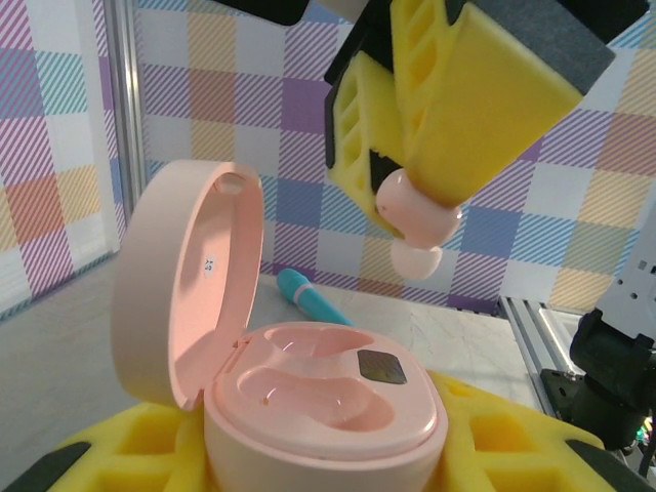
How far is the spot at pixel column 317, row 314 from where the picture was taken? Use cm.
59.4 cm
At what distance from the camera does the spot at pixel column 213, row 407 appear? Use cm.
6.3 cm
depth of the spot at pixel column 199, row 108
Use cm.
73.7 cm
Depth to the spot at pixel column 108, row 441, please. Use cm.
6.1 cm
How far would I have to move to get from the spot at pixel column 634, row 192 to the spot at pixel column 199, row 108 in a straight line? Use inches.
29.8 in
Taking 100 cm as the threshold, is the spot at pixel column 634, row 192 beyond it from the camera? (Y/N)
N
